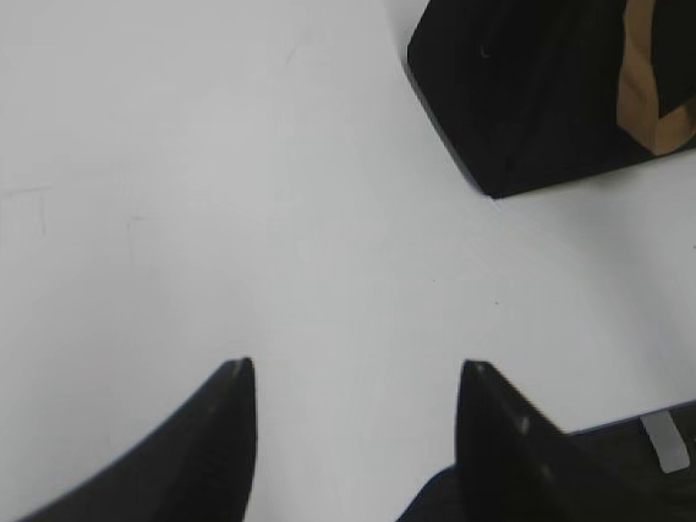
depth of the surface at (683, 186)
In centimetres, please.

From the lens, the surface at (683, 186) is about 45.8 centimetres away.

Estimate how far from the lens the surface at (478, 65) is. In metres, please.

The surface at (478, 65) lies at roughly 0.396 metres from the camera.

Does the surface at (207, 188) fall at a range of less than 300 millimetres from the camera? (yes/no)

no

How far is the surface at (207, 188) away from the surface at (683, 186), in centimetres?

The real-world distance between the surface at (207, 188) and the surface at (683, 186) is approximately 35.4 centimetres.

